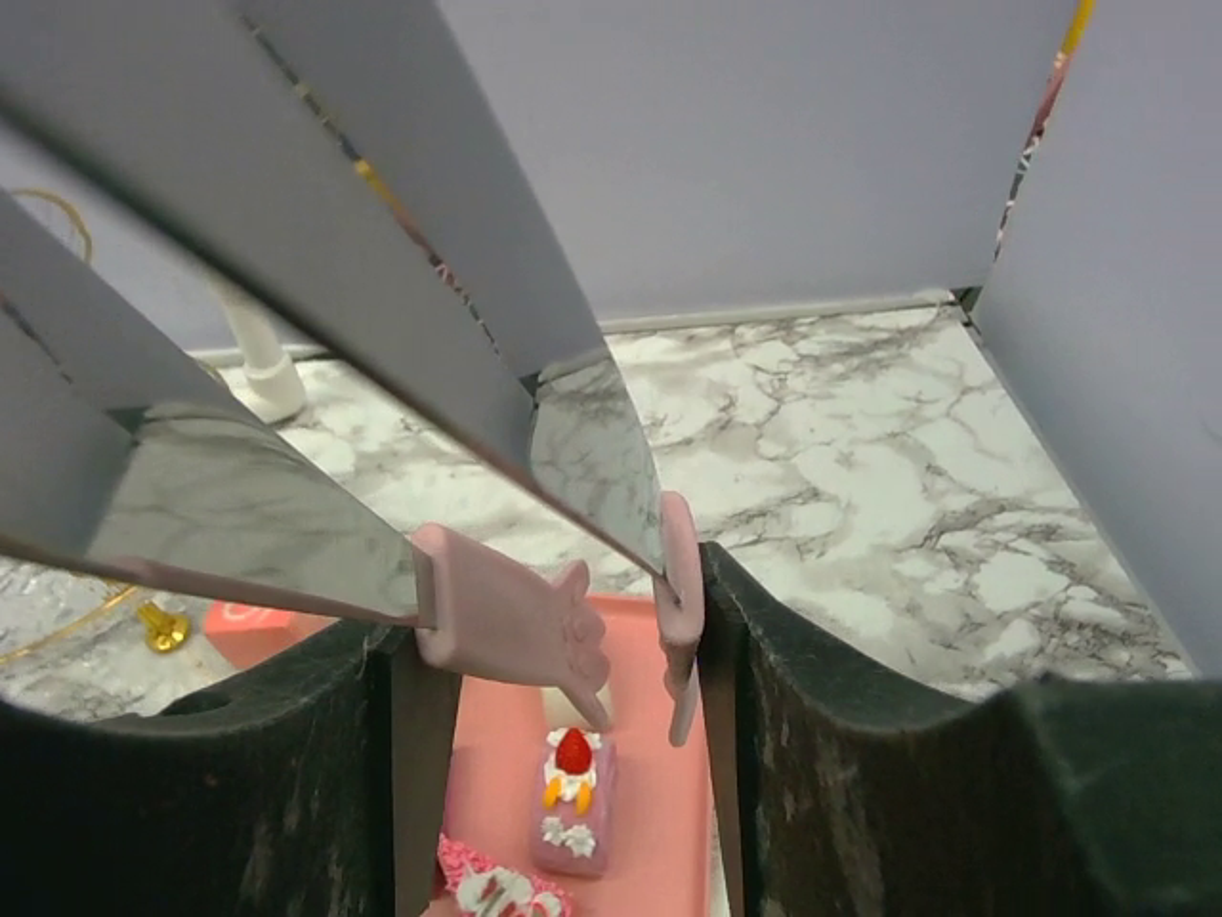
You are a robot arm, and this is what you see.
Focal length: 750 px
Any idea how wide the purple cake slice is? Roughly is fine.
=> 35 mm
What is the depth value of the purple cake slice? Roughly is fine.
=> 336 mm
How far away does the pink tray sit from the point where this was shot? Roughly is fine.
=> 351 mm
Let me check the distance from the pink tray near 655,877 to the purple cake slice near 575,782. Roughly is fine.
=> 66 mm
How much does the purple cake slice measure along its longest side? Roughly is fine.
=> 61 mm
